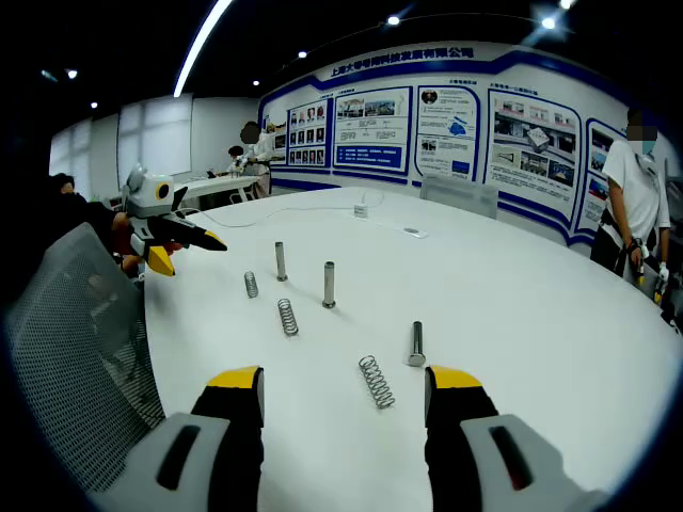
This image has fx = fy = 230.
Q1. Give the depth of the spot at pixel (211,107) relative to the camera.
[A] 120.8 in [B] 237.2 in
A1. [A] 120.8 in

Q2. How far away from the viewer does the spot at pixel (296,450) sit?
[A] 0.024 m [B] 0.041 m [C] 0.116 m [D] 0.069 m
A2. [C] 0.116 m

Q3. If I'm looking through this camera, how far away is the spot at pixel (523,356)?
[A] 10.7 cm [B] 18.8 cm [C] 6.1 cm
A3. [B] 18.8 cm

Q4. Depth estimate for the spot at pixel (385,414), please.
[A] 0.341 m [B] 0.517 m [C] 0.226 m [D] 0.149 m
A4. [D] 0.149 m

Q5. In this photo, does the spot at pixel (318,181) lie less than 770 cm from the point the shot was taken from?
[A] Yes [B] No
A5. [A] Yes

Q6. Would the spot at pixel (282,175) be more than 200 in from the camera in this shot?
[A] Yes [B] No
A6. [B] No

